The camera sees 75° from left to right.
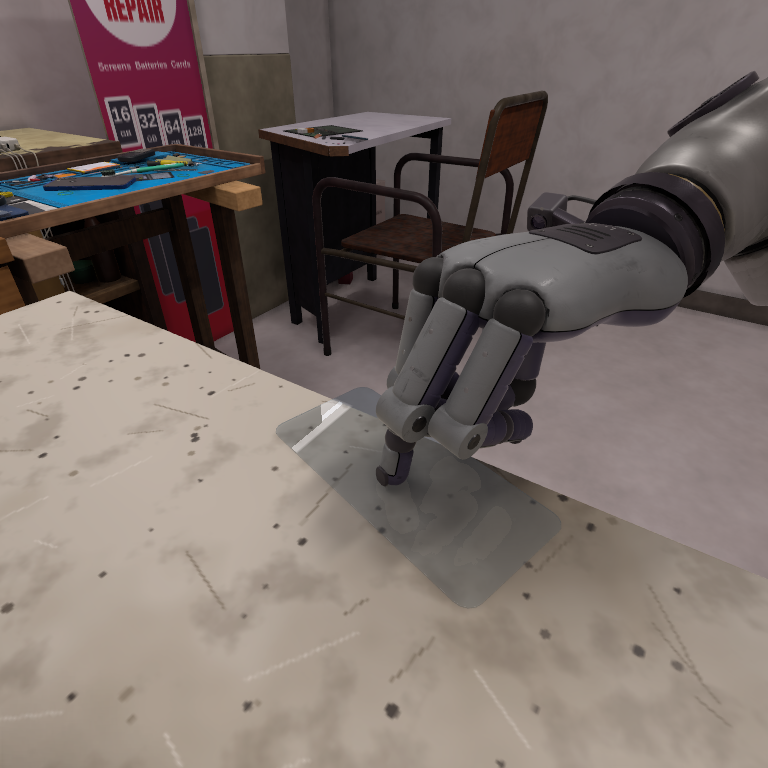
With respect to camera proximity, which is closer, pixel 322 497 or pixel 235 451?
pixel 322 497

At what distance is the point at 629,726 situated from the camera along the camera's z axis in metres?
0.161

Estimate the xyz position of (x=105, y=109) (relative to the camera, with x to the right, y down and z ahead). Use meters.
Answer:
(-0.779, -0.767, 1.394)

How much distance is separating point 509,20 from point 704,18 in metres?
0.732

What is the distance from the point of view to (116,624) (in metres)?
0.189

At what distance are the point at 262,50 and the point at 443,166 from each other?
108.6 cm

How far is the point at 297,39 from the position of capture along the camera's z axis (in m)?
2.409

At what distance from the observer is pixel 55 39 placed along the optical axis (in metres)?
1.610

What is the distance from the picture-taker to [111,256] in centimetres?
161.6

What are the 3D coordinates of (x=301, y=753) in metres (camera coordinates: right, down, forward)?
(-0.026, 0.115, 0.155)

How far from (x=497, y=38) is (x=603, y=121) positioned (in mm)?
588

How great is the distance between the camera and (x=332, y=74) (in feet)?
8.745

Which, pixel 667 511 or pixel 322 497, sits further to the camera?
pixel 667 511

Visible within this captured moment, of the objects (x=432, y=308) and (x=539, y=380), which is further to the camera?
(x=539, y=380)

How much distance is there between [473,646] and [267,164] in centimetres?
206.5

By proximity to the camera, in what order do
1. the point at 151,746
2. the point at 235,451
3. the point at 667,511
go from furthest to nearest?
1. the point at 667,511
2. the point at 235,451
3. the point at 151,746

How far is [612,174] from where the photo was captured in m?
2.161

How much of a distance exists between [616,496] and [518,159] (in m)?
1.011

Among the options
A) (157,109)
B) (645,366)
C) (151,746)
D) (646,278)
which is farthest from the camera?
(645,366)

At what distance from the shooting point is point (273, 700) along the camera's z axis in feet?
0.550

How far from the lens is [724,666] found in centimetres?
17.7

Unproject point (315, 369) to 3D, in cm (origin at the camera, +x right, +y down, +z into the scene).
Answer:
(-25.0, -5.3, 181.9)

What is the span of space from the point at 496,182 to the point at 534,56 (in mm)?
529
